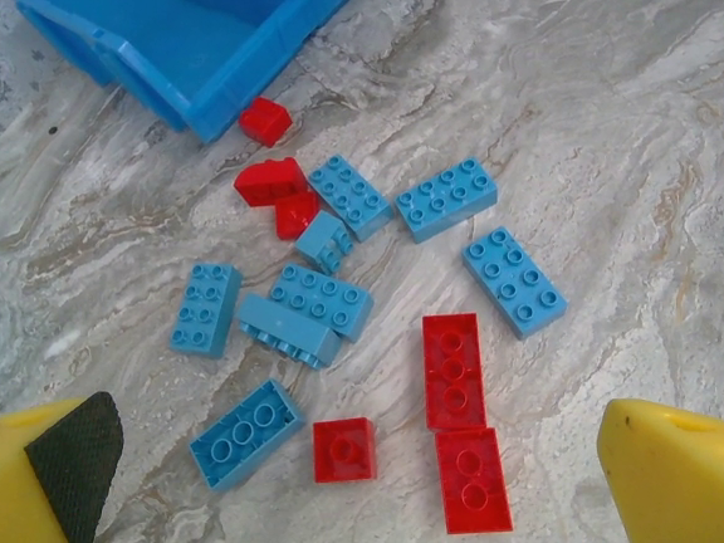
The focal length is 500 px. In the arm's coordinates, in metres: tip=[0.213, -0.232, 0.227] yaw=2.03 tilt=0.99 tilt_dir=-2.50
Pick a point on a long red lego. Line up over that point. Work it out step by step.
Long red lego: pixel (470, 466)
Where the gripper would land: (453, 488)
Offset right in the picture: about 0.010 m
Offset up in the picture: about 0.009 m
Picture right, in the arm's axes = (cos(yaw), sin(yaw)) = (cos(2.03), sin(2.03)) = (-0.443, 0.896)
Picture up, in the arm's axes = (-sin(yaw), cos(yaw)) = (-0.896, -0.443)
Move = offset right * picture right + offset up * picture up = 0.010 * (-0.443, 0.896) + 0.009 * (-0.896, -0.443) = (-0.012, 0.005) m
New position = tip + move = (0.213, -0.232) + (-0.012, 0.005) = (0.201, -0.227) m
Distance to move = sqrt((-0.012)^2 + 0.005^2) = 0.013 m
Lined up before moving (within 0.02 m)? 0.013 < 0.02, so yes
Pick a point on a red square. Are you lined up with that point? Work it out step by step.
Red square: pixel (345, 458)
Where the gripper would land: (453, 488)
Offset right in the picture: about -0.057 m
Offset up in the picture: about 0.016 m
Picture right, in the arm's axes = (cos(yaw), sin(yaw)) = (cos(2.03), sin(2.03)) = (-0.443, 0.896)
Picture up, in the arm's axes = (-sin(yaw), cos(yaw)) = (-0.896, -0.443)
Move = offset right * picture right + offset up * picture up = -0.057 * (-0.443, 0.896) + 0.016 * (-0.896, -0.443) = (0.011, -0.058) m
New position = tip + move = (0.213, -0.232) + (0.011, -0.058) = (0.224, -0.290) m
Distance to move = sqrt(0.011^2 + (-0.058)^2) = 0.059 m
Lined up (within 0.02 m)? 0.059 >= 0.02, so no
